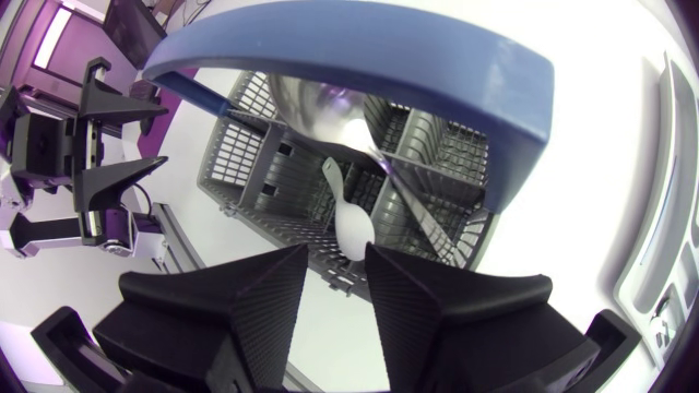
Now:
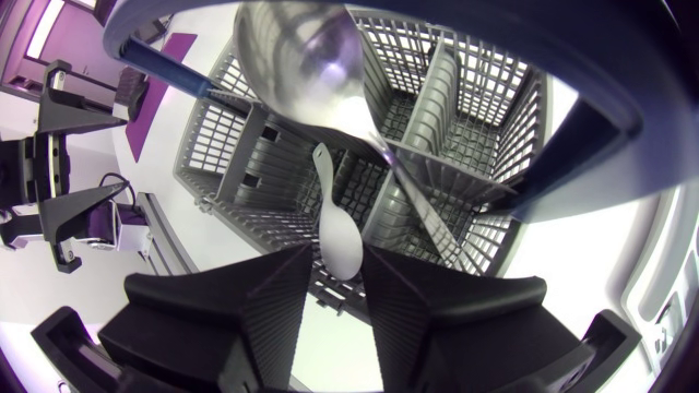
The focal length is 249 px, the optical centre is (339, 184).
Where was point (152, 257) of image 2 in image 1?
[167, 263]
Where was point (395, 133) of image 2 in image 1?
[394, 147]
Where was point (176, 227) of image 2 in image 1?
[191, 236]
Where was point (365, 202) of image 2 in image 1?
[369, 208]
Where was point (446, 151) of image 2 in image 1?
[440, 161]
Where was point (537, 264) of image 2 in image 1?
[527, 260]
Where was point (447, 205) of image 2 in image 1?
[443, 210]
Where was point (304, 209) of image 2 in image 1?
[315, 216]
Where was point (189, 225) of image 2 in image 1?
[204, 234]
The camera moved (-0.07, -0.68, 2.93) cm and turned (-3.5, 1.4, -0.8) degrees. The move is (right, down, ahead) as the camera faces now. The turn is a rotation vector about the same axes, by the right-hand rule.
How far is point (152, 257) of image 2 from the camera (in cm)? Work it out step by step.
Same point in image 1: (167, 263)
Lens distortion: too large to triangulate
Depth ~ 31.4 cm
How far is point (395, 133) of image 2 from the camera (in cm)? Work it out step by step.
Same point in image 1: (394, 147)
Lens distortion: small
Corrected for the turn = (394, 147) rotated by (3.5, -1.4, 0.8) degrees = (389, 132)
Disparity in x = 389 - 395 = -6 px, too small to triangulate
Depth ~ 23.4 cm
